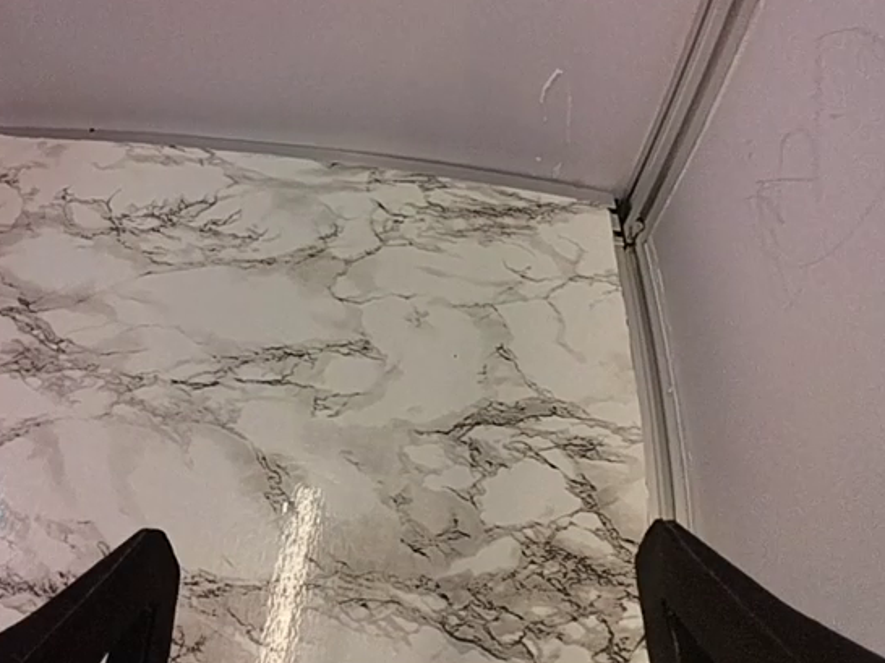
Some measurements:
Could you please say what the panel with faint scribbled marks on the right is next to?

The panel on the right is next to the marble-patterned surface, with a strip of trim between them.

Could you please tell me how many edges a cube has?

A cube has twelve edges.

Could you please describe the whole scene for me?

The photo shows an empty surface with a veined marble pattern, meeting plain grayish panels at a corner. Strips of trim run along the edges, and a streak of light reflects off the surface. Two dark gripper fingers are visible at the bottom corners.

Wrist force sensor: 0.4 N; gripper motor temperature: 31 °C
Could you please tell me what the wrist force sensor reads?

0.4 N

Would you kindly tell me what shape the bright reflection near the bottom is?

A long, narrow streak

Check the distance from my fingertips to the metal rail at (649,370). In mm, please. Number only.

316

